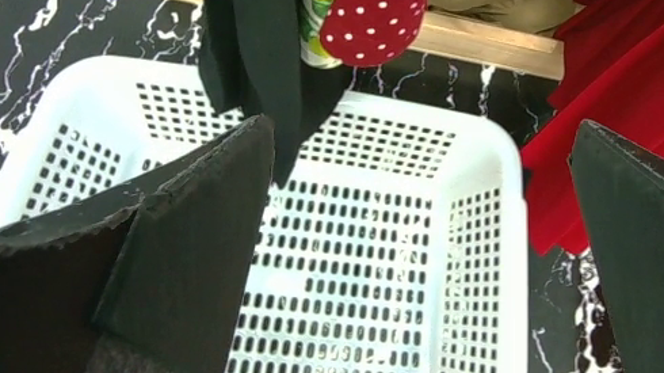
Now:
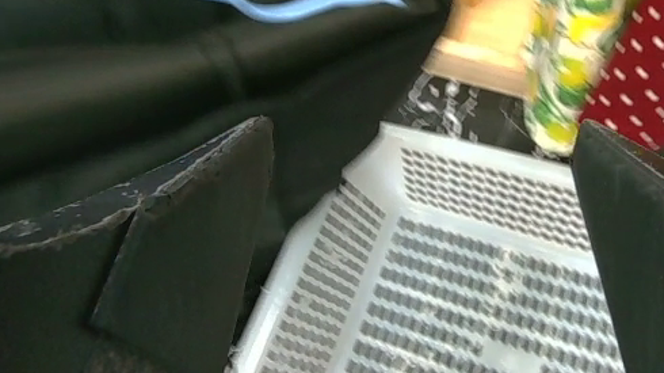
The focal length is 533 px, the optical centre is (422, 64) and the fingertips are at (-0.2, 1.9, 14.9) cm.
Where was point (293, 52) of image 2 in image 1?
out of view
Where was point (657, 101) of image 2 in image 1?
[389, 8]
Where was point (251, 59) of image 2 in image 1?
out of view
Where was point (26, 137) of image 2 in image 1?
out of view
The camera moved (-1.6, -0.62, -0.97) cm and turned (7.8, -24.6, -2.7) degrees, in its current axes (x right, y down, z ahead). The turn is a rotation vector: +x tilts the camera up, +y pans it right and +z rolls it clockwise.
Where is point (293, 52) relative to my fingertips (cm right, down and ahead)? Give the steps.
Same point in image 1: out of view, so can't triangulate
Depth by eye ≈ 18.5 cm
Right of the camera = (x − centre x) × depth / focal length = (293 − 422) × 18.5 / 533 = -4.5 cm
Down from the camera = (y − centre y) × depth / focal length = (52 − 64) × 18.5 / 533 = -0.4 cm
From the fingertips = (right, down, depth) − fingertips = (-4.5, -0.4, 18.5) − (-0.2, 1.9, 14.9) = (-4.3, -2.3, 3.6) cm
Is that point where the fingertips would close? no
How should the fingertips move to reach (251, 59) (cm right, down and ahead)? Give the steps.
Same point in image 1: out of view, so can't triangulate
Depth by eye ≈ 17.9 cm
Right of the camera = (x − centre x) × depth / focal length = (251 − 422) × 17.9 / 533 = -5.7 cm
Down from the camera = (y − centre y) × depth / focal length = (59 − 64) × 17.9 / 533 = -0.2 cm
From the fingertips = (right, down, depth) − fingertips = (-5.7, -0.2, 17.9) − (-0.2, 1.9, 14.9) = (-5.5, -2.1, 3.0) cm
Is that point where the fingertips would close? no
